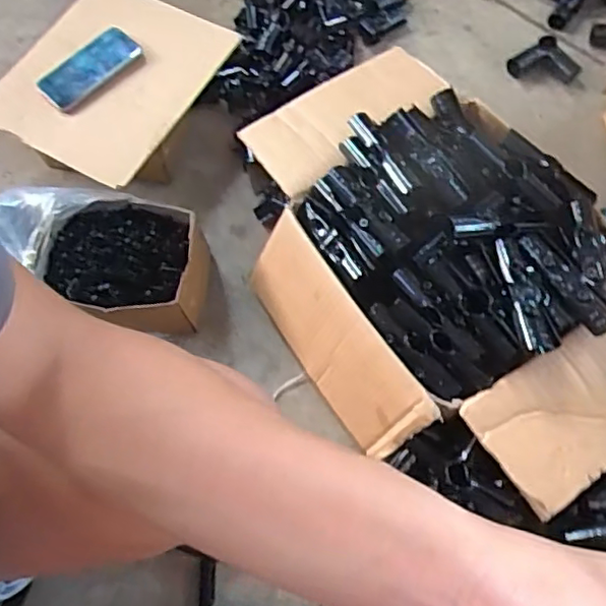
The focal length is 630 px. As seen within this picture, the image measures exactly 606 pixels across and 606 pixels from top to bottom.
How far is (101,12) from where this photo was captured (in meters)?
0.96

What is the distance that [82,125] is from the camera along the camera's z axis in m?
0.86

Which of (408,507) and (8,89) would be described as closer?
(408,507)

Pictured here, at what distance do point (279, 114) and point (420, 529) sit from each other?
670 millimetres

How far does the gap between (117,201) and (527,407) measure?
0.57m

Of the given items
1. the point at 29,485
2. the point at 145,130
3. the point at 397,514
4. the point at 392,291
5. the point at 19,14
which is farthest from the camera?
the point at 19,14

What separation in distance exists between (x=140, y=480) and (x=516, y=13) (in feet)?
3.34

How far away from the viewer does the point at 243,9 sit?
1019 mm

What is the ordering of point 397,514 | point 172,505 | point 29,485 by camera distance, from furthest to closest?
point 29,485 > point 172,505 > point 397,514

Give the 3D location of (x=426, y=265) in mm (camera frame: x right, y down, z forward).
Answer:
(137, -41, 693)

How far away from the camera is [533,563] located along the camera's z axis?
0.23 metres

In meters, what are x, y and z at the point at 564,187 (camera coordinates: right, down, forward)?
(0.302, -0.133, 0.721)

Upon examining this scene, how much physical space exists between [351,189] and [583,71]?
0.49 metres

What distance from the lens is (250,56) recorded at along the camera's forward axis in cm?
99.4

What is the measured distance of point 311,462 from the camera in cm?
27.2

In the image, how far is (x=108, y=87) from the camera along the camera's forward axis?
0.88m

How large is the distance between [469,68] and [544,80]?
4.73 inches

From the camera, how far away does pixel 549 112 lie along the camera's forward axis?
994 millimetres

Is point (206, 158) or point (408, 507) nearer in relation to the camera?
point (408, 507)

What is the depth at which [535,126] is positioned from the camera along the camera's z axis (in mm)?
1008

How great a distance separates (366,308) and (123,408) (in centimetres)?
43.4

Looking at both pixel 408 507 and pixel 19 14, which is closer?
pixel 408 507

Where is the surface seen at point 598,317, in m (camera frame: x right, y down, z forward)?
(0.303, 0.015, 0.641)
